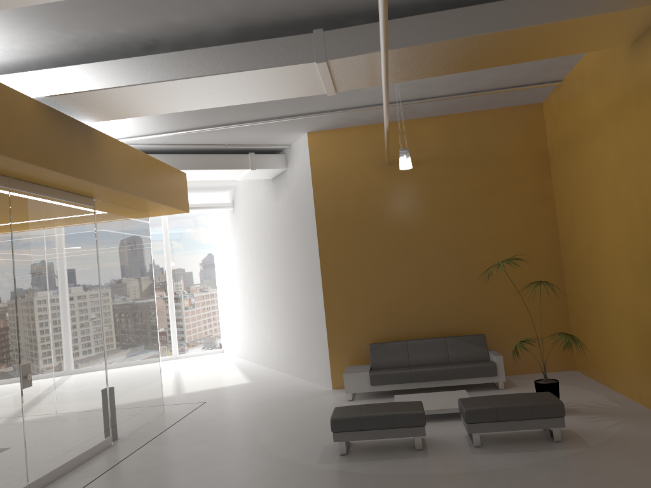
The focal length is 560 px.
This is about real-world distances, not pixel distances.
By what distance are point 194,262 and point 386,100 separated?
39.2ft

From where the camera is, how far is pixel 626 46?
20.1 feet

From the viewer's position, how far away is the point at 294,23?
5.72m

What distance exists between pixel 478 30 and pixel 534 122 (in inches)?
183

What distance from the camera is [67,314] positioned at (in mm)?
6741

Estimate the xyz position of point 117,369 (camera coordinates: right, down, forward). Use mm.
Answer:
(-2864, 1733, 7779)

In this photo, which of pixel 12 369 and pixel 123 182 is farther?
pixel 123 182

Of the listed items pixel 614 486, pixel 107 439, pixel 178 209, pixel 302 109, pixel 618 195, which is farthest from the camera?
pixel 178 209

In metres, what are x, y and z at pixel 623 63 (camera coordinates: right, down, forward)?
(3.36, -2.03, 6.34)

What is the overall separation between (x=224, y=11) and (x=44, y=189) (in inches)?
119

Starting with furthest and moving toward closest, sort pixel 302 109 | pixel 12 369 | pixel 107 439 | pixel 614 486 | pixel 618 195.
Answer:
pixel 302 109, pixel 107 439, pixel 618 195, pixel 12 369, pixel 614 486

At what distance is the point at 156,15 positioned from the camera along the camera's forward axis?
5283 mm

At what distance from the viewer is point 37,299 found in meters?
6.20

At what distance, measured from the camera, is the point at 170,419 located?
8.58 meters

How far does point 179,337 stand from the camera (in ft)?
54.4

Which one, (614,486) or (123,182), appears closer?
(614,486)

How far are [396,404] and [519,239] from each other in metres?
4.41

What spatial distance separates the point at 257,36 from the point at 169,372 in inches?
394

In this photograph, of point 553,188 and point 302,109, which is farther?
point 553,188

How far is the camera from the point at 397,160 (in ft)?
32.0

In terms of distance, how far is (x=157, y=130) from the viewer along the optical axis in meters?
8.96

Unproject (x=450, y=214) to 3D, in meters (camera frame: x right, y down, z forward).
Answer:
(2.13, -0.50, 9.61)

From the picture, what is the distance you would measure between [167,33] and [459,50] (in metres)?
2.94
